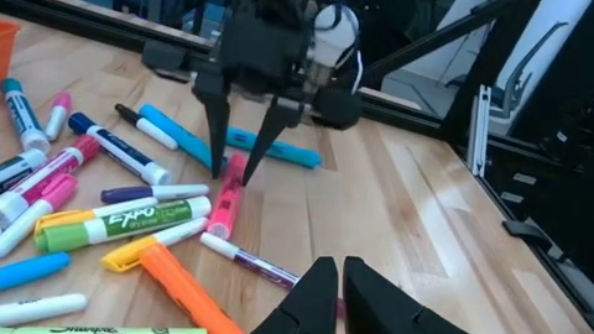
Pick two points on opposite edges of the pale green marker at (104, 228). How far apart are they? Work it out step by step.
Physical size ≈ 11.9 cm
Edges: (36, 243), (211, 207)
Size in pixels = √((211 - 36)² + (243 - 207)²) = 179 px
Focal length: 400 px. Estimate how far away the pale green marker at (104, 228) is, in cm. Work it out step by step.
Distance from the camera = focal length × physical size / size in pixels = 400 × 11.9 / 179 = 26.6 cm
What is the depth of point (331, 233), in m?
0.366
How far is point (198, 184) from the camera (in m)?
0.344
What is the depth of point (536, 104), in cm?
271.1
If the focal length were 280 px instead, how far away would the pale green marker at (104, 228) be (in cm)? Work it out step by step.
Distance from the camera = focal length × physical size / size in pixels = 280 × 11.9 / 179 = 18.6 cm
